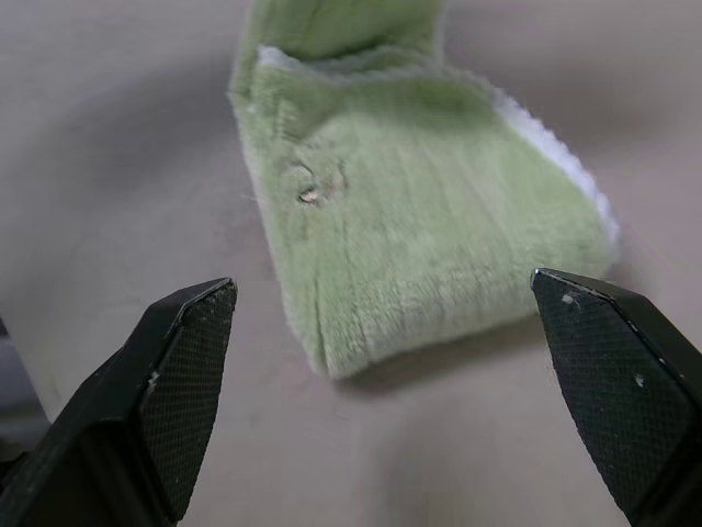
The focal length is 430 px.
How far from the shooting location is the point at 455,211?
0.497 feet

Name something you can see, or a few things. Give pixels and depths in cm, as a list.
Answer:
- towel (417, 221): 15.0 cm

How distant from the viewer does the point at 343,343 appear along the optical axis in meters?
0.140

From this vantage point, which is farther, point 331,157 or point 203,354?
point 331,157

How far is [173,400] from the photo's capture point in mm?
68

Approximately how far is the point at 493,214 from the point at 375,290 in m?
0.050

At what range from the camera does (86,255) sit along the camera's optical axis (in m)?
0.215

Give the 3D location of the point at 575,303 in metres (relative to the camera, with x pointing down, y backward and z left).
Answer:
(0.008, -0.085, -0.045)

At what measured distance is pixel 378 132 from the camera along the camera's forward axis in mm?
178

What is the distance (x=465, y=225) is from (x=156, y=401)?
11.4cm

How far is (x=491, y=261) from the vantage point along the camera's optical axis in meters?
0.139

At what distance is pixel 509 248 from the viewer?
141 millimetres

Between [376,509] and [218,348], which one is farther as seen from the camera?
[376,509]

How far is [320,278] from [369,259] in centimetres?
1.7

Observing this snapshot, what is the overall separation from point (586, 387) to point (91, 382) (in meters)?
0.084

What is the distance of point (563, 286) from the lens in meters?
0.090

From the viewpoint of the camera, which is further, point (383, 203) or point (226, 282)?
point (383, 203)

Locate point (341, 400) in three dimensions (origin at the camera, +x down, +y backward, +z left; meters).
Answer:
(0.050, -0.157, 0.002)
